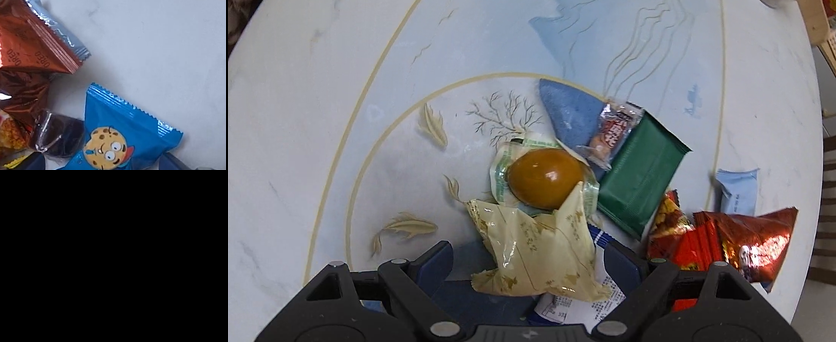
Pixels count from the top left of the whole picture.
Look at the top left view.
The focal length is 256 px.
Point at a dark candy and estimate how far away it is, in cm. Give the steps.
Position in the image: (58, 134)
Opposite edges: (50, 156), (63, 115)
Size in pixels = sqrt((63 - 50)^2 + (156 - 115)^2) = 43 px
Actual size: about 3.0 cm
Depth = focal length * actual size / size in pixels = 256 * 3.0 / 43 = 17.9 cm
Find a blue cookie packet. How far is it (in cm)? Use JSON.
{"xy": [108, 158], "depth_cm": 14.8}
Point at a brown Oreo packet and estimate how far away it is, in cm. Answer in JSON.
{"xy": [22, 45], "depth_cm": 15.4}
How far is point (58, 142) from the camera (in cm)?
17.0
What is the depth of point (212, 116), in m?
0.17
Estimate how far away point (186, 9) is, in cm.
19.4
